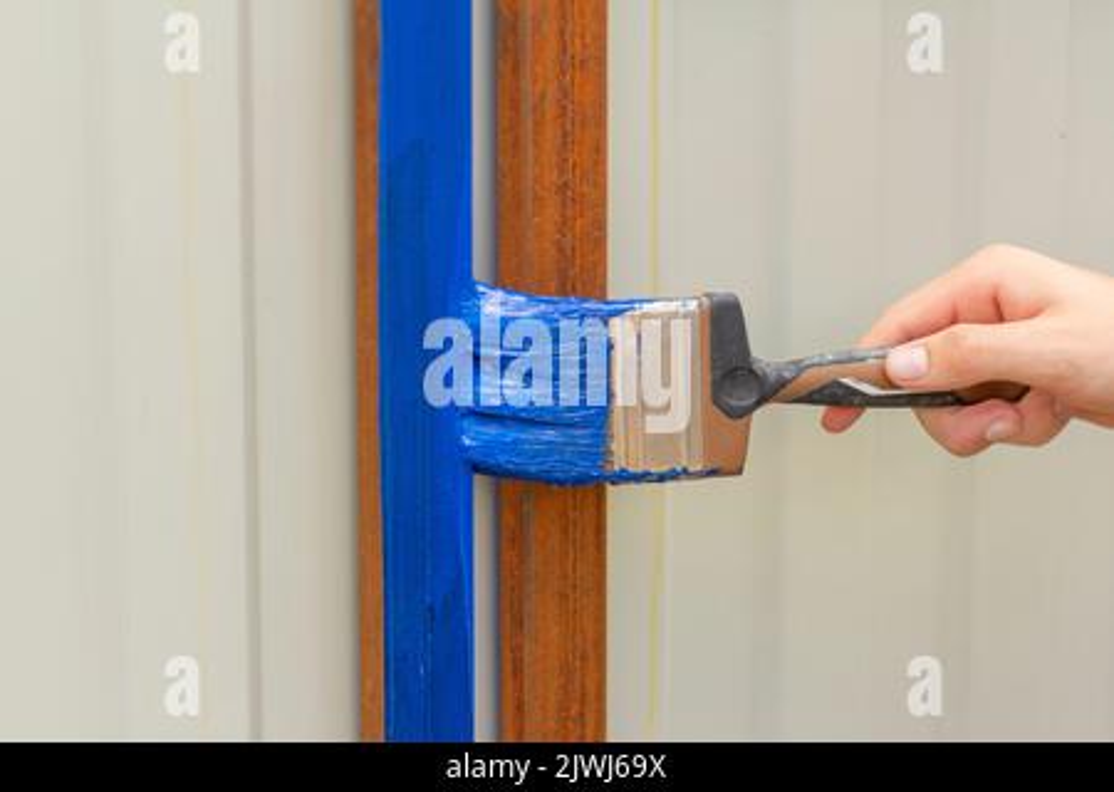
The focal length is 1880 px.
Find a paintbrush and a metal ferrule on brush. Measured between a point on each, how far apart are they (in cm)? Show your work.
Paintbrush: pixel (634, 384), depth ≈ 75.7 cm
Metal ferrule on brush: pixel (674, 374), depth ≈ 75.8 cm
Offset across the image ≈ 1.6 cm
Depth offset = 75.8 - 75.7 = 0.1 cm
Distance = √(offset across the image² + depth offset²) = √(1.6² + 0.1²) = 1.6 cm
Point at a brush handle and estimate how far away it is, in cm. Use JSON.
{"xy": [872, 384], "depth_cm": 77.5}
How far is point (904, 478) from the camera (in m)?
0.876
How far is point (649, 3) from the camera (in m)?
0.819
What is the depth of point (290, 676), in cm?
80.8
